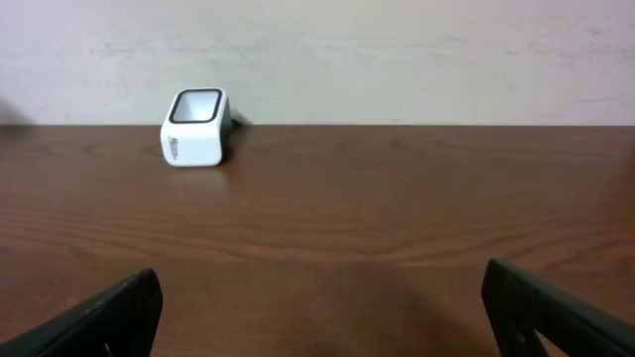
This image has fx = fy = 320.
Q1. From the camera, how far is point (633, 174) (metres)? Use a full sentence.
A1. The estimated depth of point (633, 174) from the camera is 0.429 m.

Q2. From the camera, how far is point (582, 329) (metres)? Use a full sentence.
A2. The estimated depth of point (582, 329) from the camera is 0.062 m.

Q3. From the camera, how far is point (480, 14) (metres)? Use a full sentence.
A3. The estimated depth of point (480, 14) from the camera is 0.488 m.

Q4. From the camera, how far is point (159, 333) (metres)? Use a full sentence.
A4. The estimated depth of point (159, 333) from the camera is 0.257 m.

